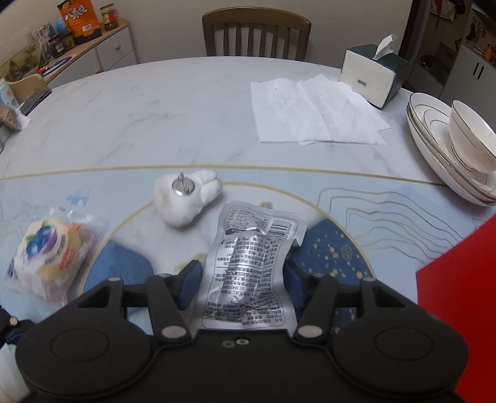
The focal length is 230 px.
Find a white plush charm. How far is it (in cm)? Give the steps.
Position in the image: (181, 196)
Endpoints: (157, 209), (217, 179)
Span in the image = sqrt((217 - 157)^2 + (209 - 179)^2) = 67 px
Actual span ≈ 5.5 cm
Distance = focal length * actual span / span in the image = 230 * 5.5 / 67 = 18.9 cm
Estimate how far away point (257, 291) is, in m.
0.14
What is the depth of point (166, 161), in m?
0.23
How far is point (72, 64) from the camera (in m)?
0.47
